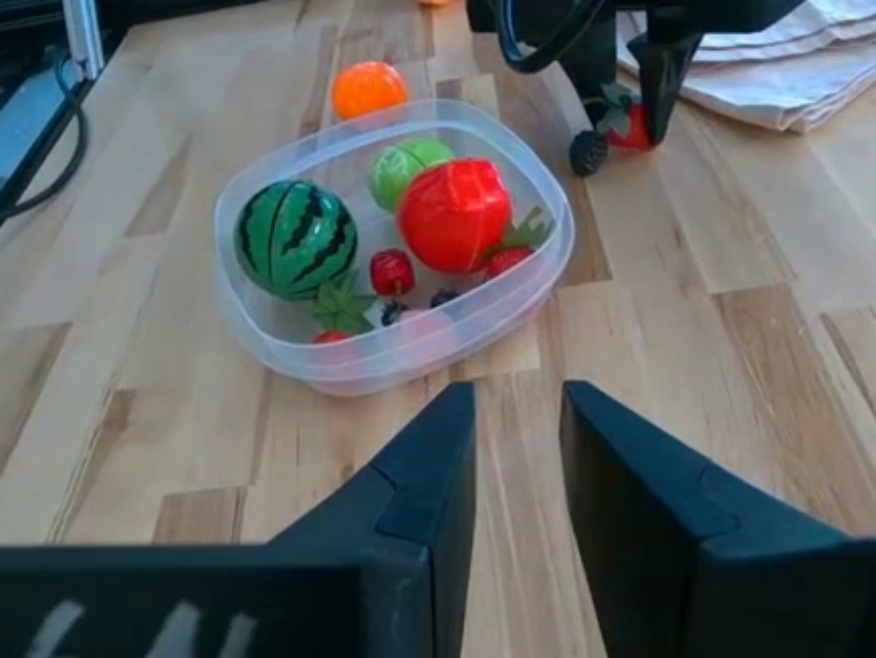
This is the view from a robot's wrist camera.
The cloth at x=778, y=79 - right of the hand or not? yes
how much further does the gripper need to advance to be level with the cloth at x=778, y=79 35.0 cm
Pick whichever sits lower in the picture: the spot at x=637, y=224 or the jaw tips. the jaw tips
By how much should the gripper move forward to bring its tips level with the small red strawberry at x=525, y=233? 21.1 cm
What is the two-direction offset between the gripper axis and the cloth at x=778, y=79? 19.0 cm right; 4.1 cm up
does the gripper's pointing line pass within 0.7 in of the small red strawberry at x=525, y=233 no
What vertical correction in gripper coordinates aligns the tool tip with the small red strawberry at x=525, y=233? 2.5 cm down
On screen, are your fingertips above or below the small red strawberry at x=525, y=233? below
